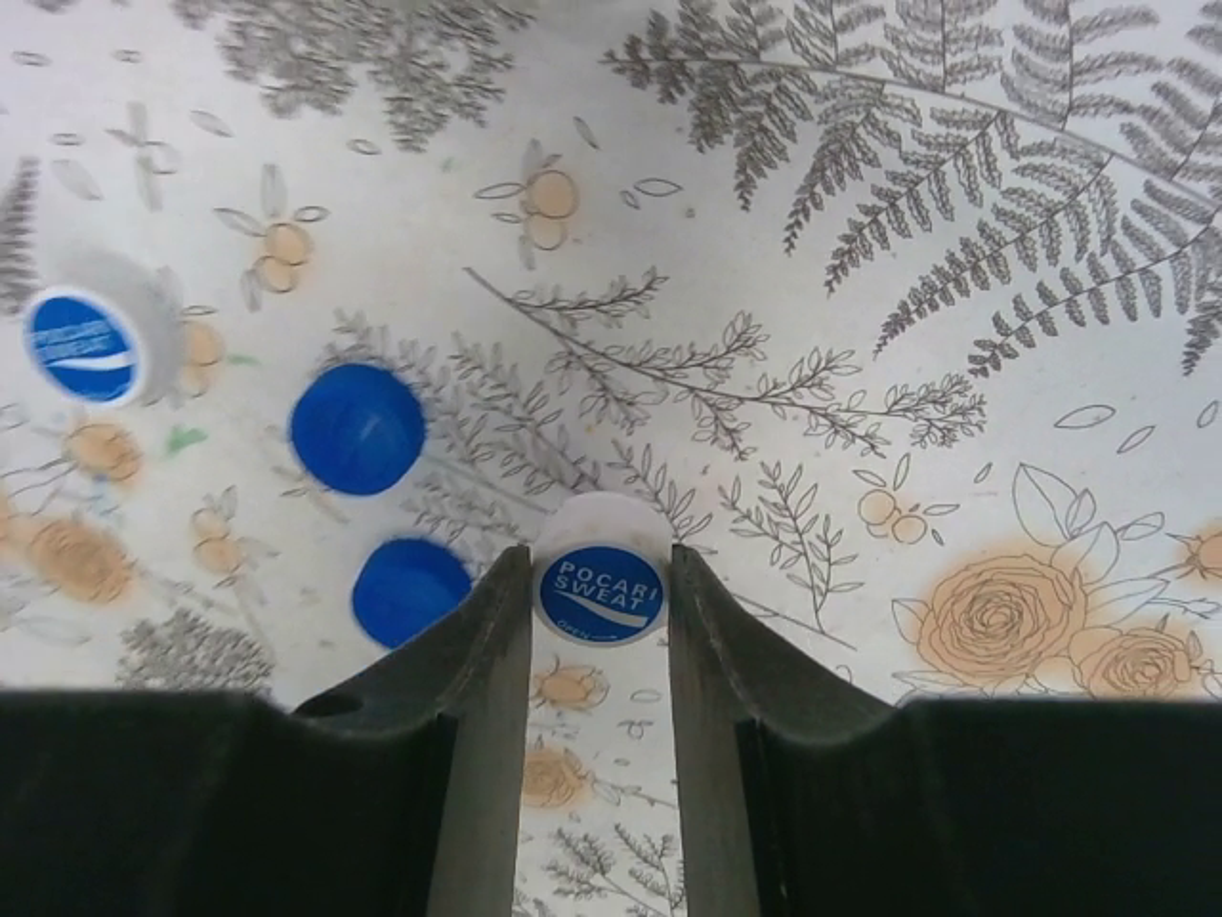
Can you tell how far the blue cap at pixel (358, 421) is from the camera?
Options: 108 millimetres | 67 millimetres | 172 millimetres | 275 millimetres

172 millimetres

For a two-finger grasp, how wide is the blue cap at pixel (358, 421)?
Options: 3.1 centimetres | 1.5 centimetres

3.1 centimetres

